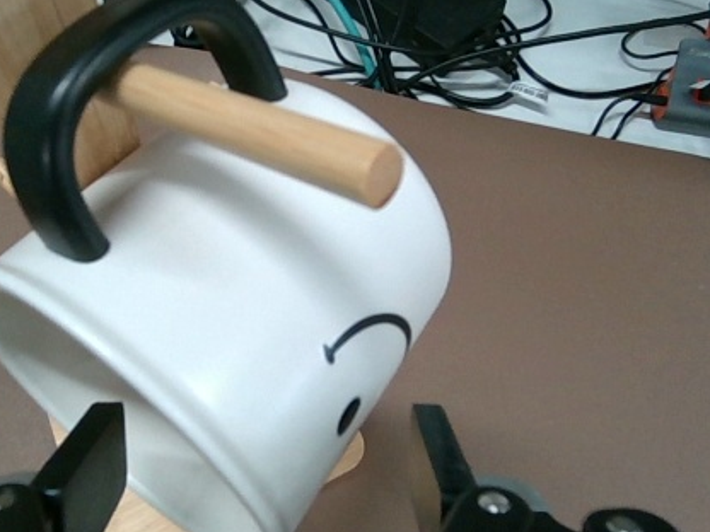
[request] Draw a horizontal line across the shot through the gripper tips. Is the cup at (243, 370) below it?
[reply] No.
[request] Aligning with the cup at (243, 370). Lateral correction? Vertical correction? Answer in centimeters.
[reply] Move 0.2 cm to the left and 3.4 cm up.
